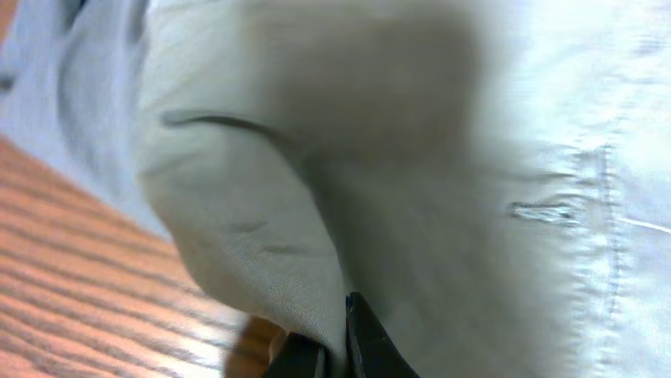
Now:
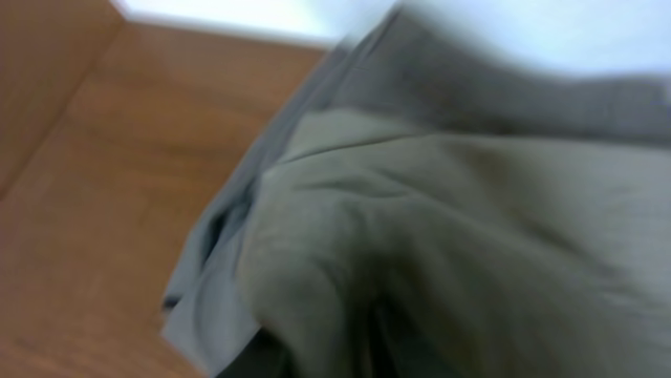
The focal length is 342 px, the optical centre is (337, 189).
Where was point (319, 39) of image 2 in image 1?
out of view
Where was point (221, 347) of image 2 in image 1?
[128, 163]
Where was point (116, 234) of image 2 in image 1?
out of view
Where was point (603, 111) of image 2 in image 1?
out of view
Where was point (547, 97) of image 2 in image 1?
out of view
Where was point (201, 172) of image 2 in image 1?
out of view
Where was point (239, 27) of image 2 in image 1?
out of view
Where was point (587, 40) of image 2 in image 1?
out of view
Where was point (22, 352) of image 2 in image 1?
out of view
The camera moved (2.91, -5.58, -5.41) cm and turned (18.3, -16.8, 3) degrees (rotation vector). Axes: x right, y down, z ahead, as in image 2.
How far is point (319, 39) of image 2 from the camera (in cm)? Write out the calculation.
In image 1: out of view, so can't triangulate
Estimated depth ≈ 29.8 cm
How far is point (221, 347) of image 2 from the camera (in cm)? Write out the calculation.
In image 1: (128, 163)
Lens distortion: small
With the camera's turn undone = (128, 163) rotated by (-18.3, 16.8, -3) degrees = (246, 279)
Parallax in y = 279 - 347 = -68 px
Pixels from centre = 279 - 189 = 90 px
Depth = (focal length × move down - pixels from centre × move ahead) / parallax = (342 × (-5.58) - 90 × (-5.41)) / (-68) = (-1908.36 - (-486.9)) / (-68) = -1421.46 / (-68) = 20.9 cm
